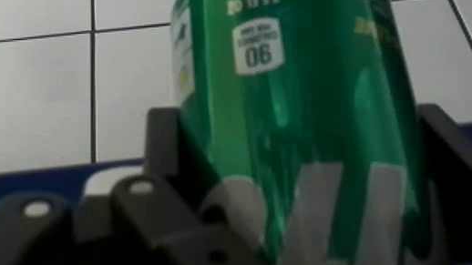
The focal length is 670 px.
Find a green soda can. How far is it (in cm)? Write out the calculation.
Pixel: (293, 90)
Edges: (188, 145), (413, 99)
Size in pixels = √((413 - 188)² + (145 - 99)²) = 230 px
Real size ≈ 4.9 cm
Distance = focal length · real size / size in pixels = 670 · 4.9 / 230 = 14.3 cm
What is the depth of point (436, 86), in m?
0.663
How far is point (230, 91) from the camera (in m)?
0.138
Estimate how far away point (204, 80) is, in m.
0.144
